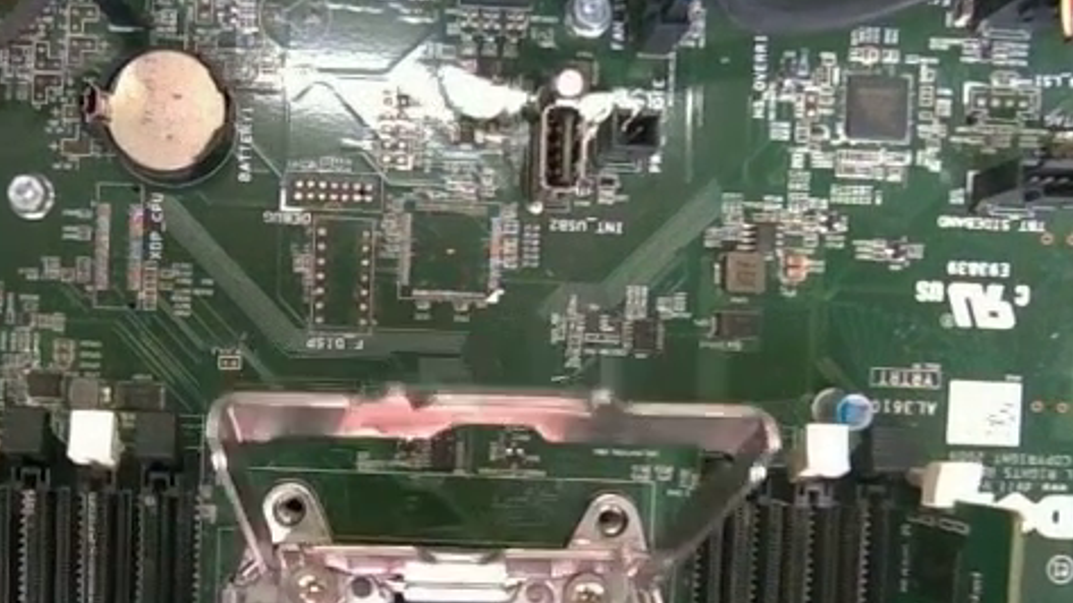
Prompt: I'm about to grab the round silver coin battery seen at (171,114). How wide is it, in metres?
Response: 0.021m

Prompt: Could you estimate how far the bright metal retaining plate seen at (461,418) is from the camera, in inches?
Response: 6.3in

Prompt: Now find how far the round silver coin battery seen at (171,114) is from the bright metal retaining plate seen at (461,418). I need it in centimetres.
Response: 7.1cm

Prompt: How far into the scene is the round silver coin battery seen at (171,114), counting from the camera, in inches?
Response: 5.9in

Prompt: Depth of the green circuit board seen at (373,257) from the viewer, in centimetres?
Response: 15.8cm

